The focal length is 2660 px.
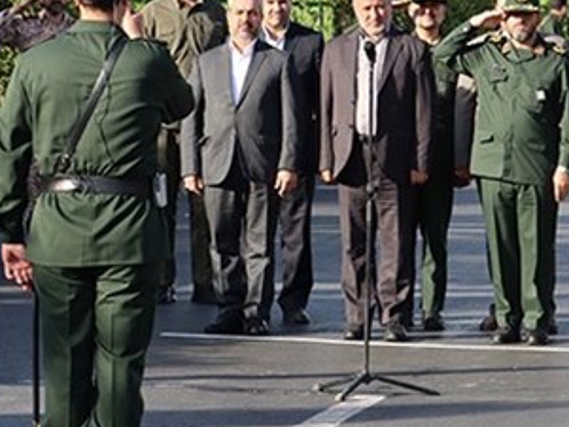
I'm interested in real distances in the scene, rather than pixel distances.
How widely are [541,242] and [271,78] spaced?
1.76 metres

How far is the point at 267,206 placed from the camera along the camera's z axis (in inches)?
587

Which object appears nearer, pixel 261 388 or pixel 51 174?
pixel 51 174

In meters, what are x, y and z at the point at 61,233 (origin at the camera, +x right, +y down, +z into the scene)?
(-0.75, 0.07, 9.05)

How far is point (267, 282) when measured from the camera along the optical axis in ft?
48.5

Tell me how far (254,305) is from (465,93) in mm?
1783

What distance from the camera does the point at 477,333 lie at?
15.0 metres

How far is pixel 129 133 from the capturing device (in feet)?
29.9

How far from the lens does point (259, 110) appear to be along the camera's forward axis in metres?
14.8

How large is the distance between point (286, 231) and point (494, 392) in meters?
2.81

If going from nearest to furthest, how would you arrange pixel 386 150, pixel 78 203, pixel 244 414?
pixel 78 203 < pixel 244 414 < pixel 386 150

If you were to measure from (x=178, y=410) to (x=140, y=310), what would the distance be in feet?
9.13

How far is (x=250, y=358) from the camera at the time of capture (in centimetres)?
1364

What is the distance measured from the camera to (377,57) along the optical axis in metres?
14.6

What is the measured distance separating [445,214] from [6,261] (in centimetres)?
627

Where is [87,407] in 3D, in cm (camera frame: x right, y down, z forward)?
(-67, 66, 913)

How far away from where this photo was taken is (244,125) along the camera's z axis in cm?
1487

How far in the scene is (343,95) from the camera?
48.3 ft

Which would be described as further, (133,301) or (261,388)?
(261,388)

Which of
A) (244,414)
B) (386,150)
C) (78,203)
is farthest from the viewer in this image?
(386,150)

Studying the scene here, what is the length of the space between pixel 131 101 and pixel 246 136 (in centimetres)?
581

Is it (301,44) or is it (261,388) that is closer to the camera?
(261,388)

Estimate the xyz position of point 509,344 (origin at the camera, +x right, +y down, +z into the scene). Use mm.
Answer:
(1226, 718, 14472)
